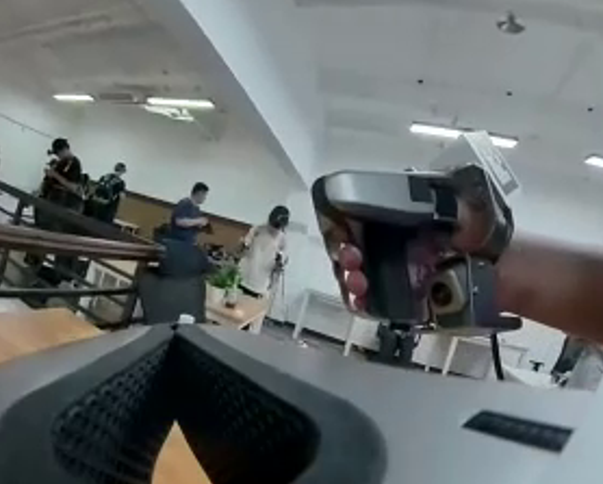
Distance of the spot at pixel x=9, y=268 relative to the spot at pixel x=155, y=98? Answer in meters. 2.88 metres.
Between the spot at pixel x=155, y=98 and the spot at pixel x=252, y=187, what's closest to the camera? The spot at pixel x=155, y=98.
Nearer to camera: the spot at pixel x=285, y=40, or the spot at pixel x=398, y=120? The spot at pixel x=285, y=40.
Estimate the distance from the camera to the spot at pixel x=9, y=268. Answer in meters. 2.11 metres.
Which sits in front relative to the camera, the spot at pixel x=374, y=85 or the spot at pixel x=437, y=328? The spot at pixel x=437, y=328.
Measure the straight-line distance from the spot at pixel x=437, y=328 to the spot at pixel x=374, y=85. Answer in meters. 3.91 metres.
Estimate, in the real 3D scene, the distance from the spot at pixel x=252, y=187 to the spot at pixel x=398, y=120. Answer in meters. 2.20 metres.
